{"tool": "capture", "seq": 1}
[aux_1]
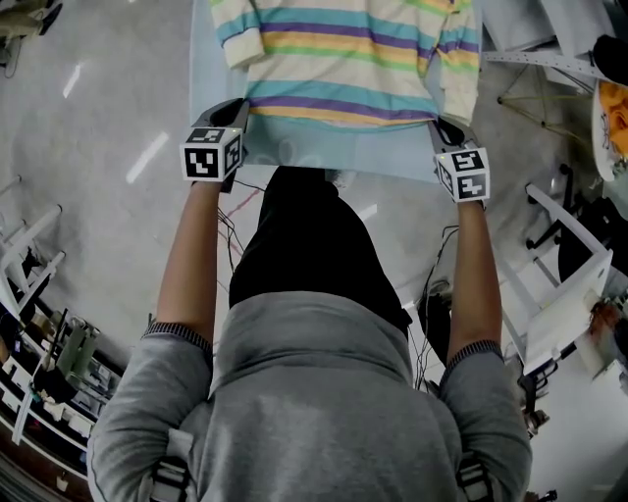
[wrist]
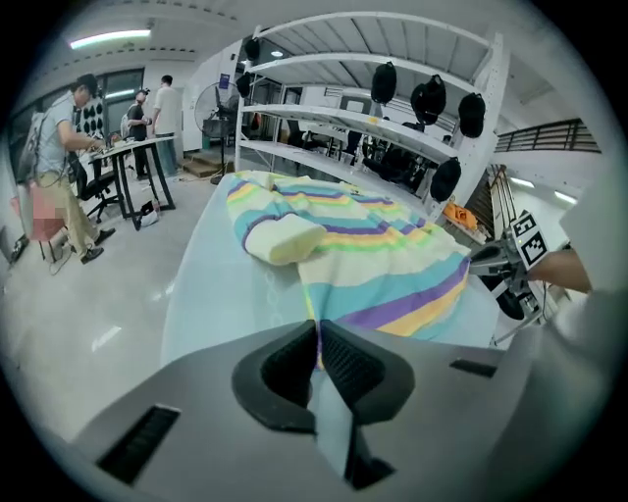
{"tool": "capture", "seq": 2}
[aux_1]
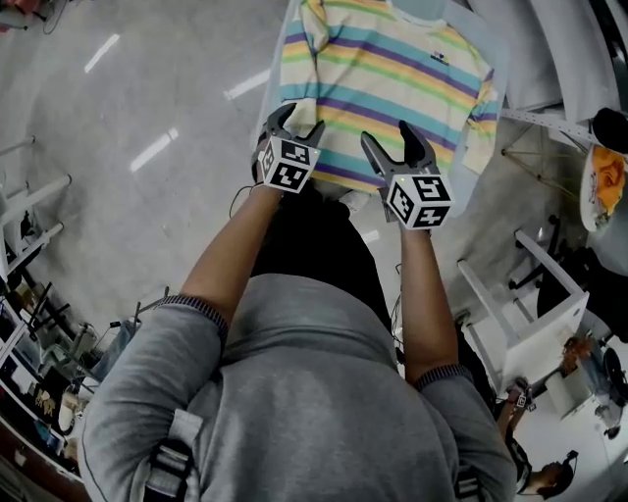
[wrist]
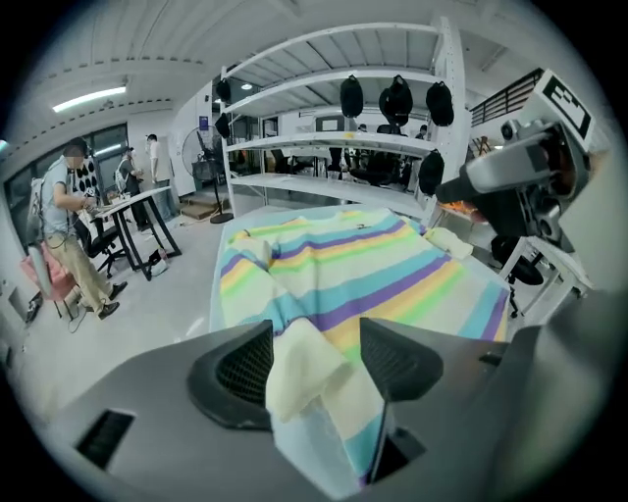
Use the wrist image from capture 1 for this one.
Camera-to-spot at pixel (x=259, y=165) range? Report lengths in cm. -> Roughly 207.7 centimeters.
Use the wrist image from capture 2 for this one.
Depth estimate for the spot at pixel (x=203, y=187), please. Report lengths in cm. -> Maybe 337.7 centimeters.
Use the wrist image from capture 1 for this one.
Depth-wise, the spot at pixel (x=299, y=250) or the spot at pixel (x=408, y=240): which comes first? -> The spot at pixel (x=299, y=250), I think.
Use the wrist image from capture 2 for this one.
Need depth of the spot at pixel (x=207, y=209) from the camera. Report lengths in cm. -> Roughly 235.1 centimeters.
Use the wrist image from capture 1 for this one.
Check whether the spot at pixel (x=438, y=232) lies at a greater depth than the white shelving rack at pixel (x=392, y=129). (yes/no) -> No.
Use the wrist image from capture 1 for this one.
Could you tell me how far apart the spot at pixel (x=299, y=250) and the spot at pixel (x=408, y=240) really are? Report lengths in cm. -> Around 23.1 centimeters.
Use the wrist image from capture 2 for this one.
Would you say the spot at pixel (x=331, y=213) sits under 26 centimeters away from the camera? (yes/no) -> No.
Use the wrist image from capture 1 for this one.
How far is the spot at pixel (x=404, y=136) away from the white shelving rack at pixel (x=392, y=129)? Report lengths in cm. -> About 8.3 centimeters apart.
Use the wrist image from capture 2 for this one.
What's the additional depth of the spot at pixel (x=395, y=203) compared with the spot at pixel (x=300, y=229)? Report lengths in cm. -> Approximately 50.3 centimeters.
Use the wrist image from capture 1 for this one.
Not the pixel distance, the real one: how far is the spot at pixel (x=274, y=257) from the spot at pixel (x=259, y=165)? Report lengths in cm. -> Best guess: 248.5 centimeters.
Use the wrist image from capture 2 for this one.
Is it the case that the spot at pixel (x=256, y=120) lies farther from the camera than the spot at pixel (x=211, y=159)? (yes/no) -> Yes.
